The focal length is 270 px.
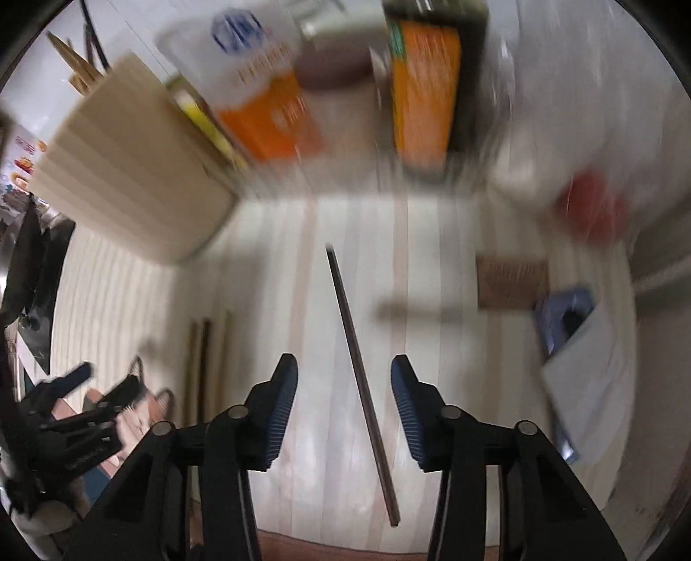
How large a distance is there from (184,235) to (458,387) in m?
0.26

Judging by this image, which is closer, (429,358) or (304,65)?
(304,65)

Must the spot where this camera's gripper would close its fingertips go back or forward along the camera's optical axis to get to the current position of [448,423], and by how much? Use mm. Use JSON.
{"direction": "back", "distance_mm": 59}

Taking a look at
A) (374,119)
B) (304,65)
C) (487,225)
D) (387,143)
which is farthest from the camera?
(487,225)

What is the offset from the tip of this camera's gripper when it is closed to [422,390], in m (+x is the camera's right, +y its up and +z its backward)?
(0.026, 0.001, 0.039)

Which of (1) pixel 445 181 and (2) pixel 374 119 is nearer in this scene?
(2) pixel 374 119

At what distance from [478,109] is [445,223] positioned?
0.334ft

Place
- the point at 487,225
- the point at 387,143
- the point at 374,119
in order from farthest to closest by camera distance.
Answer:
1. the point at 487,225
2. the point at 387,143
3. the point at 374,119

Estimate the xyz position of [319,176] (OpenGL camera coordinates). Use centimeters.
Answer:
(-2.2, 9.6, -20.6)

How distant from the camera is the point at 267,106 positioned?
0.16 metres

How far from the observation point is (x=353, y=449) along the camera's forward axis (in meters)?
0.18

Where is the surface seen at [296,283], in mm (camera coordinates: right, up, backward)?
(-41, 7, -217)

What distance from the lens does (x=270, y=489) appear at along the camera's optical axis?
0.18m

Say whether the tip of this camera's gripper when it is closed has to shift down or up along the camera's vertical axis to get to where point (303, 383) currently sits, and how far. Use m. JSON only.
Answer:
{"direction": "down", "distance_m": 0.034}

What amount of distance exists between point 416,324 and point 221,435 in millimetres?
158

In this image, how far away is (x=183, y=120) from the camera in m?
0.15

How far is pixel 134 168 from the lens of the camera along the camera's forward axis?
0.13 meters

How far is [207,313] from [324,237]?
0.429 ft

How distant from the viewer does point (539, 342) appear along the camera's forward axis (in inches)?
6.73

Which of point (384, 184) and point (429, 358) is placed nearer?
point (429, 358)

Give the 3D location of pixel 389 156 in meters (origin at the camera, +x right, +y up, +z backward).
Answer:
(0.033, 0.104, -0.186)

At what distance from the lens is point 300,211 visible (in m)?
0.23

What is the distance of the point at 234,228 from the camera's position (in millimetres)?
243

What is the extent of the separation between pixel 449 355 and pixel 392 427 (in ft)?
0.22

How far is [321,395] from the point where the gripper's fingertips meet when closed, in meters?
0.08

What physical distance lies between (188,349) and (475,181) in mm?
297

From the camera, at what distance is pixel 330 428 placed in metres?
0.18
